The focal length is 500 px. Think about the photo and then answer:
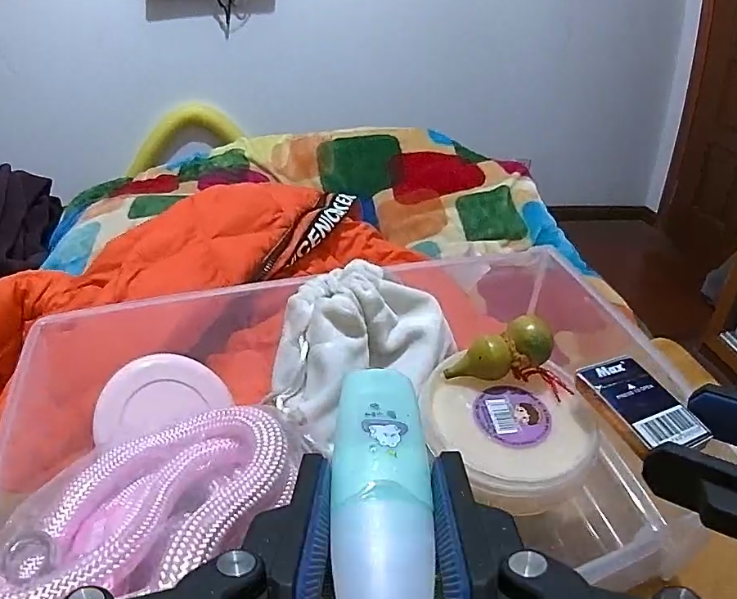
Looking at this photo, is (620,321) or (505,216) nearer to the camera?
(620,321)

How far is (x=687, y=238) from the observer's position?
2.080 m

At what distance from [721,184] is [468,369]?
7.618 ft

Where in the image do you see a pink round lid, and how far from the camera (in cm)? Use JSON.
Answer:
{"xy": [162, 398], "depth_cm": 17.9}

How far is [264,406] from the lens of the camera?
6.58 inches

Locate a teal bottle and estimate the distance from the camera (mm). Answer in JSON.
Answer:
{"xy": [383, 493], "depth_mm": 107}

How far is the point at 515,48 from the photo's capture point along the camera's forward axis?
1.734 meters

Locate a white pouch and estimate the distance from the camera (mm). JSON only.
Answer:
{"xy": [357, 321], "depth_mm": 186}

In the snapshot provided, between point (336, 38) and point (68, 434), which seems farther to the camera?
point (336, 38)

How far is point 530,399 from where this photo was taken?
174 millimetres

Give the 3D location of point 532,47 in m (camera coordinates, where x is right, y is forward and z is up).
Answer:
(0.637, 1.742, 1.015)

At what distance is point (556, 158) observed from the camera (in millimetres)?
2077

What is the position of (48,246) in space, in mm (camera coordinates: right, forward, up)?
(-629, 842, 116)

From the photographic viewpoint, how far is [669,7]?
174.5 centimetres

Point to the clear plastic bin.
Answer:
(622, 550)

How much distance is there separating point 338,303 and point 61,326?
12.3cm

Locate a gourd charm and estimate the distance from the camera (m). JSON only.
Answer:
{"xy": [508, 345], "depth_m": 0.175}

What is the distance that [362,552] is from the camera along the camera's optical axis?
0.320 ft

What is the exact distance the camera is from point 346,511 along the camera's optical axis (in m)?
0.105

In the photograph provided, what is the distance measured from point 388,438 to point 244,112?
5.524 ft

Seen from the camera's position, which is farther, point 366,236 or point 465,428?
point 366,236

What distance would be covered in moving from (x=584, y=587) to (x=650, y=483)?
0.260 feet

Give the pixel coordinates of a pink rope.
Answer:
[156, 493]
